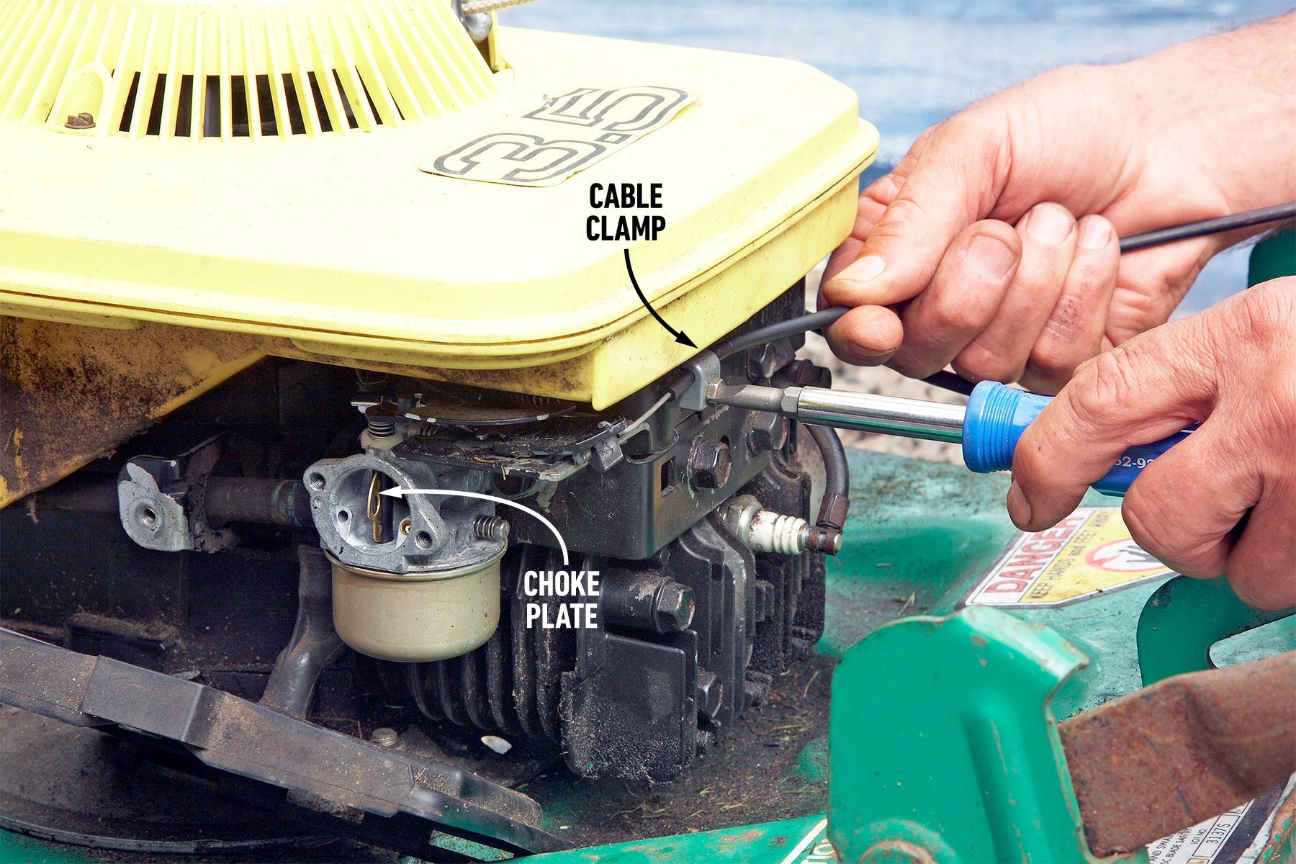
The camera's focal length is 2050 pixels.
Input: How long is the model number sticker at pixel 561,135 in reality in m? Reply in plain English.
Output: I'd guess 0.085 m.
Input: How far apart are the float bowl at pixel 416,610 and the screwdriver shaft at pixel 853,411 in real space, point to point in m? Reply in plain English.
Output: Around 0.146 m, point to point.
Input: Measure the blue handled screwdriver at pixel 936,420 to the hex bolt at pixel 647,601, straight line. [m] Reply in plain English.
Output: About 0.107 m apart.
Input: Please tell me how long the float bowl is. [m] Reply in plain English.
Output: It's about 0.050 m long.
